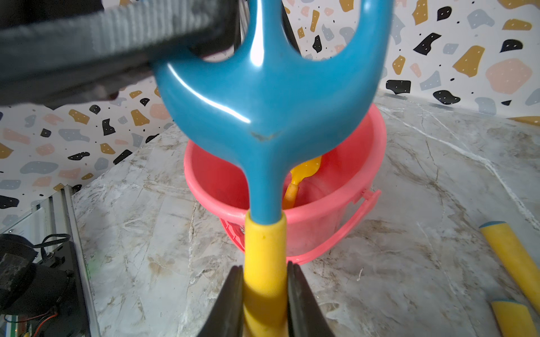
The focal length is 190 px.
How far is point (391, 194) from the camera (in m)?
0.32
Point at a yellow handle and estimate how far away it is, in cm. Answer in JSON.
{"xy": [265, 266], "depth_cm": 7.3}
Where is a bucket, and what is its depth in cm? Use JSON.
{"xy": [314, 212], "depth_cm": 13.8}
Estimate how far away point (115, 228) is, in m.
0.40
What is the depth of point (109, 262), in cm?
35.2
